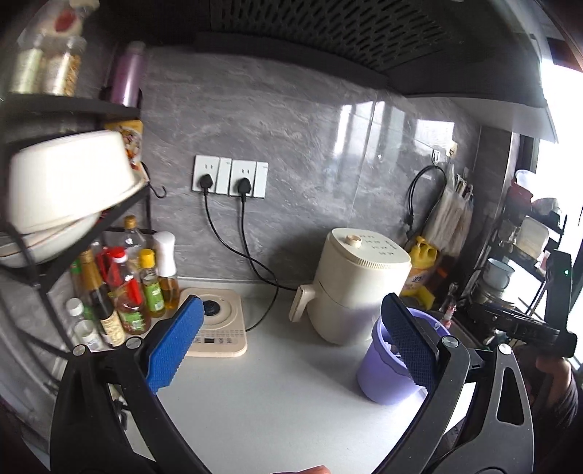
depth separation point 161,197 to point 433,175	8 inches.
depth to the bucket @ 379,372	13 inches.
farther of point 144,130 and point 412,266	Point 412,266.
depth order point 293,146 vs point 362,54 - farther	Point 293,146.
